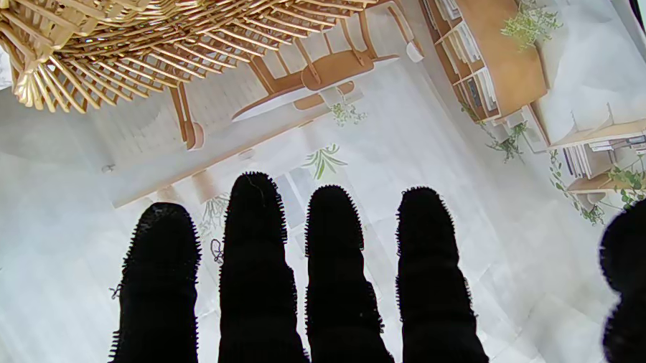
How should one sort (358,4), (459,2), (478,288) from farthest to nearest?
(459,2) > (478,288) > (358,4)

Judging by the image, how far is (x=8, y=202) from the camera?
600 mm

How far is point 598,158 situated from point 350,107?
0.815 metres

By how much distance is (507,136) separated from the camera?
0.995 meters

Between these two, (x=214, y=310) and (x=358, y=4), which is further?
(x=214, y=310)

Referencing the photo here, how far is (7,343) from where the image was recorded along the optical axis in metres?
0.585

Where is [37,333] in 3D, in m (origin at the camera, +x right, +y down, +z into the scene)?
(-0.411, 0.220, 0.595)

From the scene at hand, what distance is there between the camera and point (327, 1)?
0.388 meters

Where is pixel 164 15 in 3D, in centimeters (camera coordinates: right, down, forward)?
(-13.4, -14.2, 34.1)

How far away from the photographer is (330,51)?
798mm

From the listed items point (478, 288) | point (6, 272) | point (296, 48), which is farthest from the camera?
point (478, 288)

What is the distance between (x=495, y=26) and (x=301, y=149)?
0.643m

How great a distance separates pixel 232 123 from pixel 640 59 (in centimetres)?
118.8

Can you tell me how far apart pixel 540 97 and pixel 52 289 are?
113.9 centimetres

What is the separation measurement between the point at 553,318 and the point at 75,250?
3.274 ft

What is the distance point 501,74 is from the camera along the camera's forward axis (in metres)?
0.984

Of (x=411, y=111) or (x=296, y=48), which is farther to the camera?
(x=411, y=111)

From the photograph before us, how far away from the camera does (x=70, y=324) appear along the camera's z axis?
60.6cm

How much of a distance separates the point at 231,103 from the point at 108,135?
0.201 m

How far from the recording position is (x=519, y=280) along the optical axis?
88.1cm

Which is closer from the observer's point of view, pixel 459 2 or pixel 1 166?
pixel 1 166

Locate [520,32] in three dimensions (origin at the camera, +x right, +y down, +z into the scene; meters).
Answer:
(0.511, -0.384, 0.972)

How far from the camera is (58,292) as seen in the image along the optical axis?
605 millimetres
